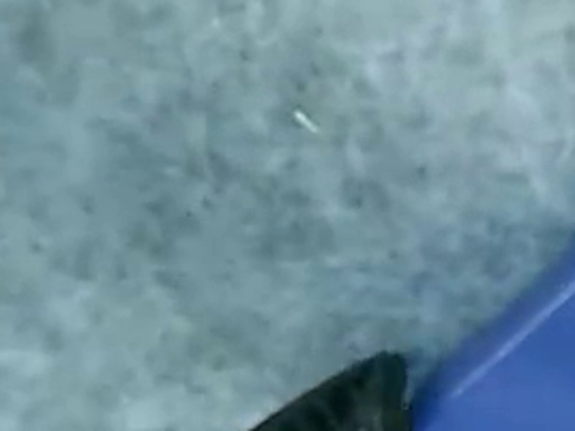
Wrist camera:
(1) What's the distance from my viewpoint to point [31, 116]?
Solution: The depth is 4.7 in.
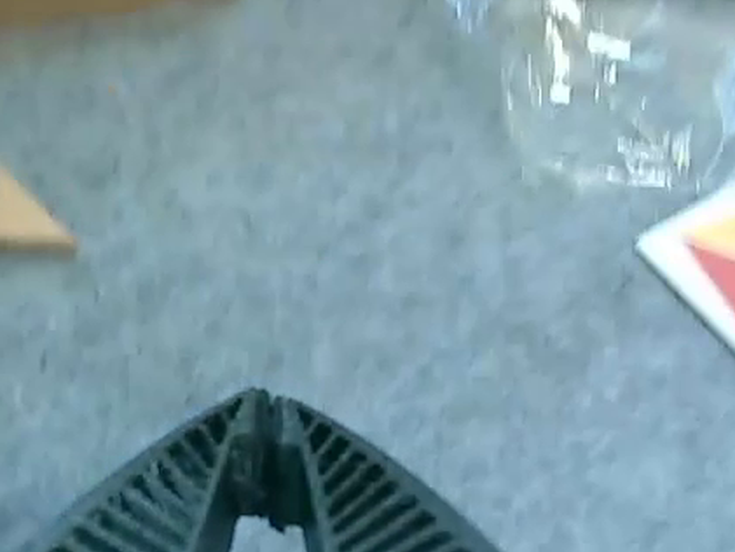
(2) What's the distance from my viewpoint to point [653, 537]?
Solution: The depth is 9.4 in.
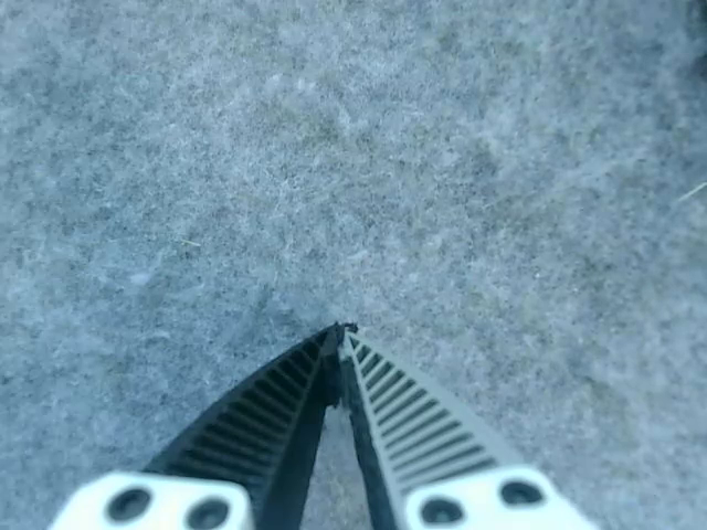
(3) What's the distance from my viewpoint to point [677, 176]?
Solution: The depth is 5.1 in.
